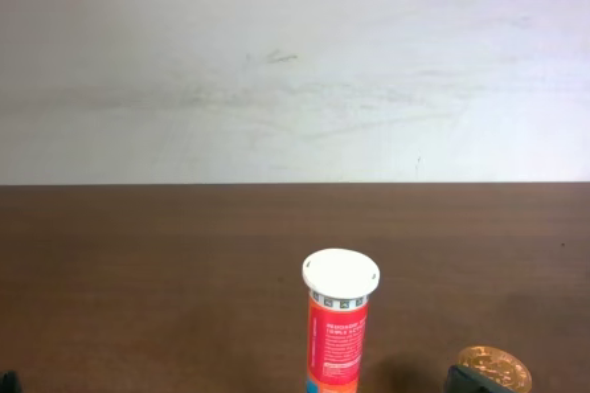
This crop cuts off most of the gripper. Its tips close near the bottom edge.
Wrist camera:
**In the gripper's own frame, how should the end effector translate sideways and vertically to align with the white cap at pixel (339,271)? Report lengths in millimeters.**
Right: 45 millimeters / down: 23 millimeters.

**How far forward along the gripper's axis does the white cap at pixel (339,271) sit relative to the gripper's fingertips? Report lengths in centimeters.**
9.2 centimeters.

